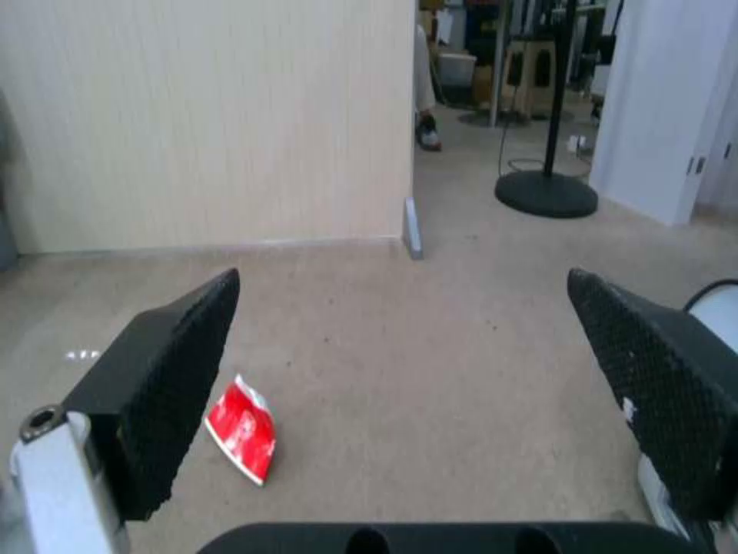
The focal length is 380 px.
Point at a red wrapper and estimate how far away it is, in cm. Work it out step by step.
Position in the image: (239, 422)
Endpoints: (218, 401), (272, 454)
Size in pixels = sqrt((272 - 218)**2 + (454 - 401)**2) = 76 px
Physical size ~ 12.9 cm
Distance from the camera = focal length * physical size / size in pixels = 380 * 12.9 / 76 = 64.5 cm
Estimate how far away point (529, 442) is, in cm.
62.7
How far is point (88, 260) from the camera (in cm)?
115.2
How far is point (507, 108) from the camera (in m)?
3.24
